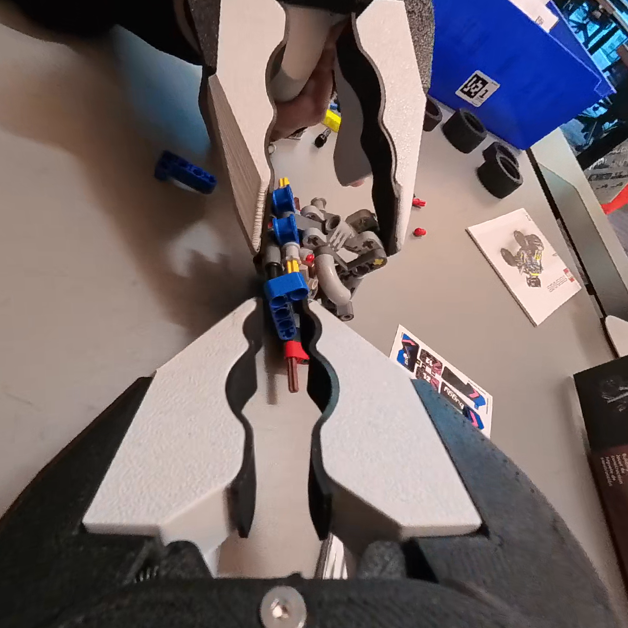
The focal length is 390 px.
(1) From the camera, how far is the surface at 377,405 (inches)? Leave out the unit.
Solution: 3.4
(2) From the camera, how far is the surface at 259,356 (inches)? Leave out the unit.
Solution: 7.5
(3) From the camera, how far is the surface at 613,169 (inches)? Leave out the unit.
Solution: 94.4
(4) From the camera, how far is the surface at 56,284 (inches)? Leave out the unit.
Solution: 6.0
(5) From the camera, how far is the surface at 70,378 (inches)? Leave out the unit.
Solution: 5.5
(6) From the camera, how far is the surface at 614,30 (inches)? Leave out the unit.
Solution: 178.0
